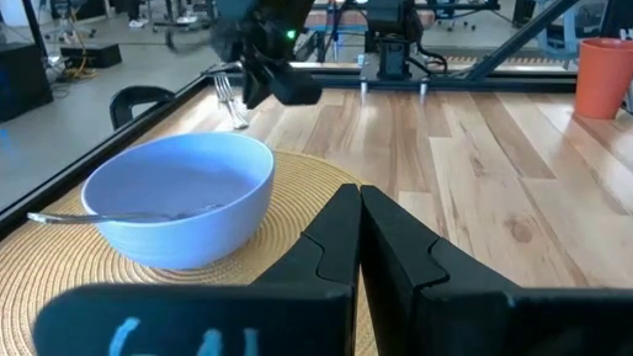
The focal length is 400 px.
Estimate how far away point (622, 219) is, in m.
0.400
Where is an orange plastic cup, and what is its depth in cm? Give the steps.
Location: (611, 56)
Opposite edges: (607, 118), (614, 39)
Apparent size = √((614 - 607)² + (118 - 39)²) = 79 px
Real size ≈ 12.9 cm
Depth = focal length × real size / apparent size = 400 × 12.9 / 79 = 65.3 cm
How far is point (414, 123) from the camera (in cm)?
64.3
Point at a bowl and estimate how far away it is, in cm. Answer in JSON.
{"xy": [190, 171], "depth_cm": 41.4}
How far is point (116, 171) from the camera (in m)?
0.364
